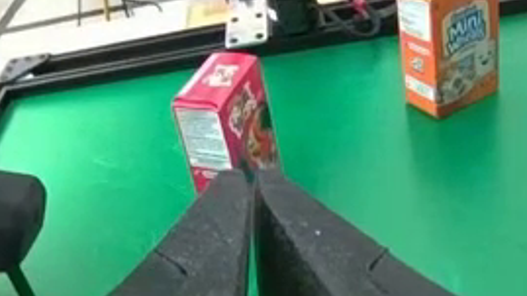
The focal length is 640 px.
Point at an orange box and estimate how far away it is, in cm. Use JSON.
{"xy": [449, 2], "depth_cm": 51.8}
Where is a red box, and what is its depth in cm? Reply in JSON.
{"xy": [222, 118], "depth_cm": 45.8}
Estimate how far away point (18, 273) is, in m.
0.340
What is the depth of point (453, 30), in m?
0.531
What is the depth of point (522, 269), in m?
0.421
